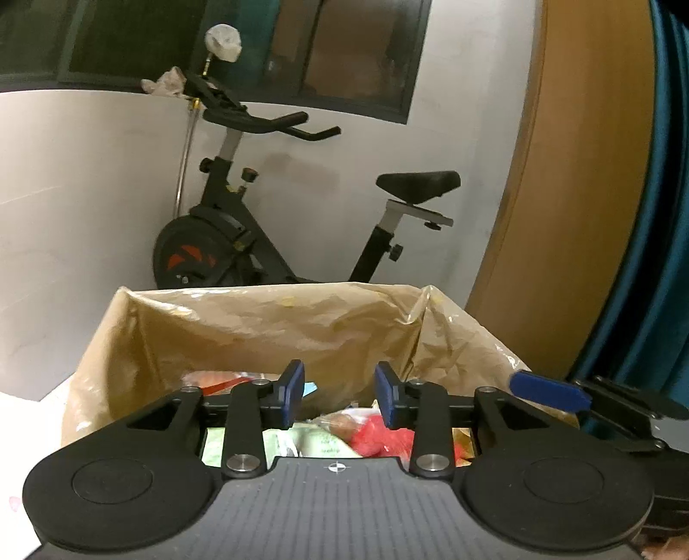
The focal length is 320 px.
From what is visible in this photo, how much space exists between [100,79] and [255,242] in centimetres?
88.4

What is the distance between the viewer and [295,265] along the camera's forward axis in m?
1.331

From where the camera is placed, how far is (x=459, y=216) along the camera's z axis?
109.6cm

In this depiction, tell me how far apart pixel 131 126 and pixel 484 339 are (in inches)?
49.56

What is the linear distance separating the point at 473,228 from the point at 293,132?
74.5cm

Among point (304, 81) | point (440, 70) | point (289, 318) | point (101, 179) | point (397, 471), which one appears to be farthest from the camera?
point (304, 81)

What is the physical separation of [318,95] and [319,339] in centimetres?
124.9

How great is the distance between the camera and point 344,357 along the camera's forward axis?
29.7 cm

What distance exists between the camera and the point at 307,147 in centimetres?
114.6

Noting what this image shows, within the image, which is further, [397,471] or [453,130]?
[453,130]

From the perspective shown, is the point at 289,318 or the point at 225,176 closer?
the point at 289,318

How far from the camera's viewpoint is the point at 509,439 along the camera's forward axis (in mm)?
64

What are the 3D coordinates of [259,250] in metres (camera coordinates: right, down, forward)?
(-0.262, -0.134, 1.049)

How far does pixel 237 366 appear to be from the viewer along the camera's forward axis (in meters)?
0.259

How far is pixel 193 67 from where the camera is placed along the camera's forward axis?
1.143 metres

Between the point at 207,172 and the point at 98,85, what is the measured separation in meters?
0.576

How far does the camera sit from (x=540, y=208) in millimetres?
515

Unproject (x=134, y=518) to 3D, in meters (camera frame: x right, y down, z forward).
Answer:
(-0.036, 0.040, 0.037)

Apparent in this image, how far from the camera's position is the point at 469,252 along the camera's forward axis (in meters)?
1.127

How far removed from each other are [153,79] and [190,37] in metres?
0.333

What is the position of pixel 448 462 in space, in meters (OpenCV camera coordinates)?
(0.024, 0.037, 0.060)

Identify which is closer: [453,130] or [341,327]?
[341,327]

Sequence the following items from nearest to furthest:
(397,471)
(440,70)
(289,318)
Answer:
(397,471), (289,318), (440,70)
